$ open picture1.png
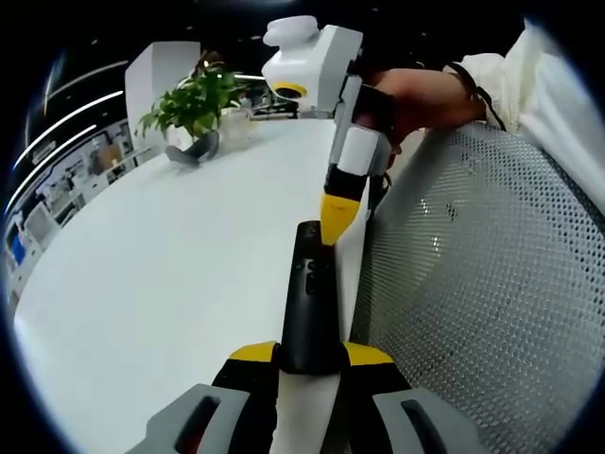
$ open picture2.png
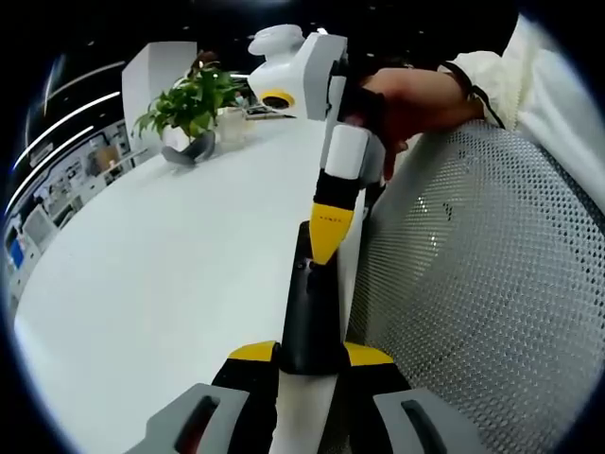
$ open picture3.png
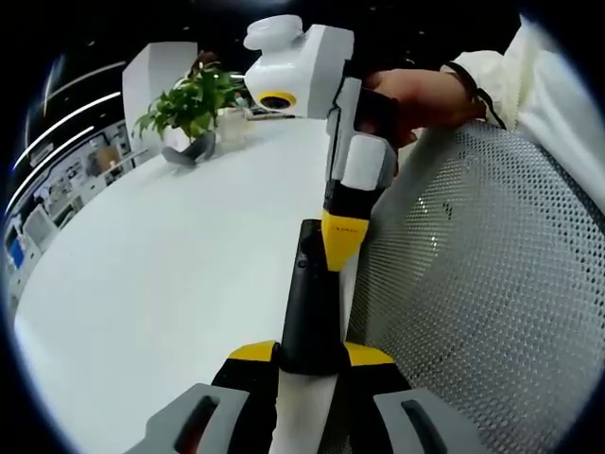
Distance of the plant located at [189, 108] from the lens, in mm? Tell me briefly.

The camera is 417 millimeters from the plant located at [189, 108].

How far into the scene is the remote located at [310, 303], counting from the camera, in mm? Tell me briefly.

I'd say 125 millimeters.

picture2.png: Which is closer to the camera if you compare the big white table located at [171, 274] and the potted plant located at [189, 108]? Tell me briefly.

The big white table.

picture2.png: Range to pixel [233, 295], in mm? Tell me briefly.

Depth: 159 millimeters.

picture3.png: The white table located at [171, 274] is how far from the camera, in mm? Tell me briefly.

It's 176 millimeters away.

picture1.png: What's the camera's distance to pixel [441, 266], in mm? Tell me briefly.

Estimated at 111 millimeters.

